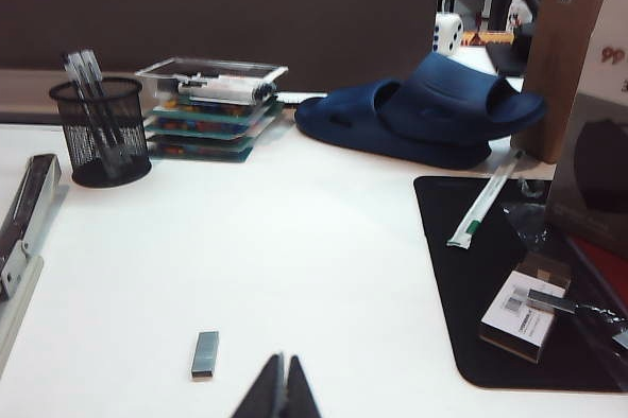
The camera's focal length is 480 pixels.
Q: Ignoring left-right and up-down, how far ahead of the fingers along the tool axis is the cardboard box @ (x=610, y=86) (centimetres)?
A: 29.7
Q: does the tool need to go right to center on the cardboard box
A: Yes
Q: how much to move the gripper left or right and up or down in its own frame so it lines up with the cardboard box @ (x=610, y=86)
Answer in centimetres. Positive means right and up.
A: [21.8, -5.2]
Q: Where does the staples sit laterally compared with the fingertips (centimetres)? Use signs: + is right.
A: -7.4
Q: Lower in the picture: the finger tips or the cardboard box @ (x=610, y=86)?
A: The finger tips
